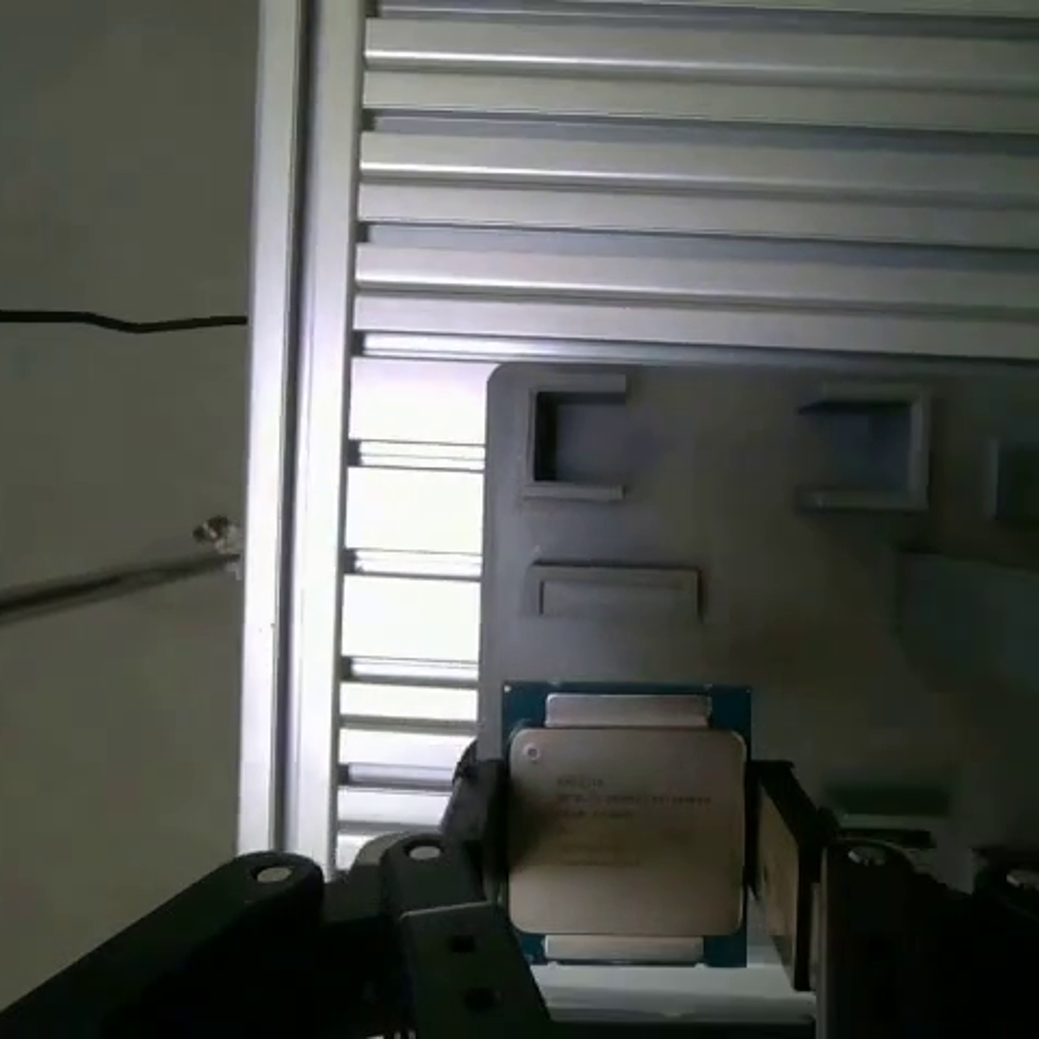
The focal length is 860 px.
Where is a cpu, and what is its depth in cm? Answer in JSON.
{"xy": [628, 834], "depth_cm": 15.5}
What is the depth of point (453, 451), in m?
0.310
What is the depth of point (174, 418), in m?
1.141
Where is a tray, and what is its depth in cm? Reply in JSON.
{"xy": [773, 561], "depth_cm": 30.1}
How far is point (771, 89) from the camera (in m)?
0.300
